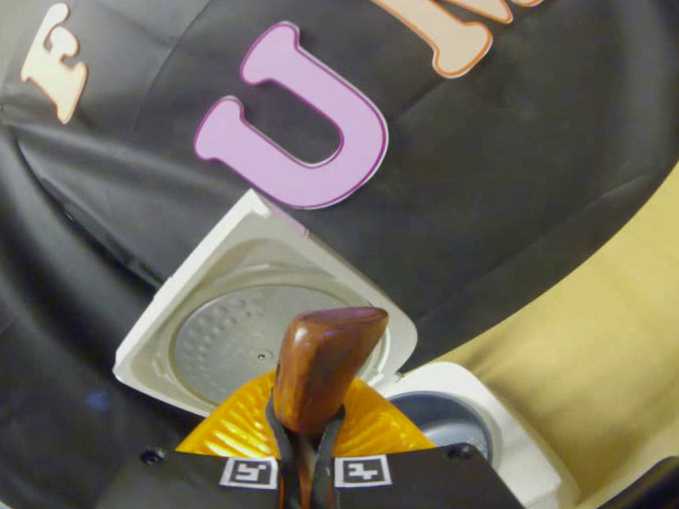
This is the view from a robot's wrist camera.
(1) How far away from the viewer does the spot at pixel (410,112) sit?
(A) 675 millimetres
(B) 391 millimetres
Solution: B
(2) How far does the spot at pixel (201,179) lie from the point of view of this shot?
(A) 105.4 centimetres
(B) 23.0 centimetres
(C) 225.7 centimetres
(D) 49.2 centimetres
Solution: D
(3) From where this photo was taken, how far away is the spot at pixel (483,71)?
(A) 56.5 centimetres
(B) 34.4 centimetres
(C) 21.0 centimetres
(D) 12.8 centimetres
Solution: B
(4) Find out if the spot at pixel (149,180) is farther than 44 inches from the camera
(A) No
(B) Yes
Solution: A
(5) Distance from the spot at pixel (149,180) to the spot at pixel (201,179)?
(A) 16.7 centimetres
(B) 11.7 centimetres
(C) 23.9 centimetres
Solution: B
